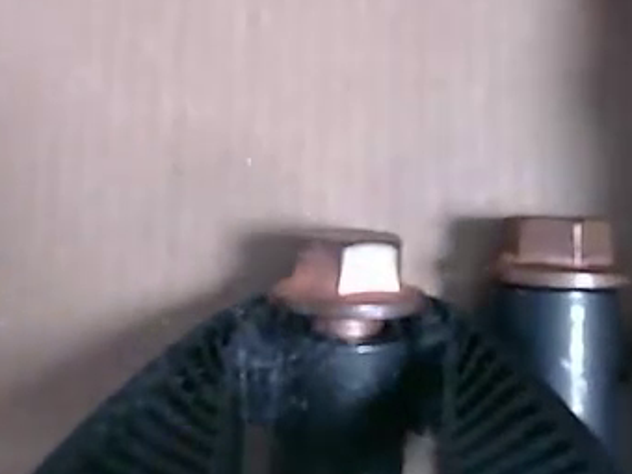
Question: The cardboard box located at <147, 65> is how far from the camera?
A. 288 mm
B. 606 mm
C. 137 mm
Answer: C. 137 mm

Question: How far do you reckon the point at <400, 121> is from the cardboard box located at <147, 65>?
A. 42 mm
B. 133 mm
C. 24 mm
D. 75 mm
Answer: A. 42 mm

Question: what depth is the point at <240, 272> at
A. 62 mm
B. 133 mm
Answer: B. 133 mm

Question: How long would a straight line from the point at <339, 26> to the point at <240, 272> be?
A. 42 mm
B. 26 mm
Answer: A. 42 mm

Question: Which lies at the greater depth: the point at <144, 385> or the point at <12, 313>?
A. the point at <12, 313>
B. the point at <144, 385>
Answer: A. the point at <12, 313>

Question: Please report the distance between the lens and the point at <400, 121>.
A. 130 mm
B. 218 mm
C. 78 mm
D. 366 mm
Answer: A. 130 mm

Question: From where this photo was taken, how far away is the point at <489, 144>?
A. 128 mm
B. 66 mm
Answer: A. 128 mm

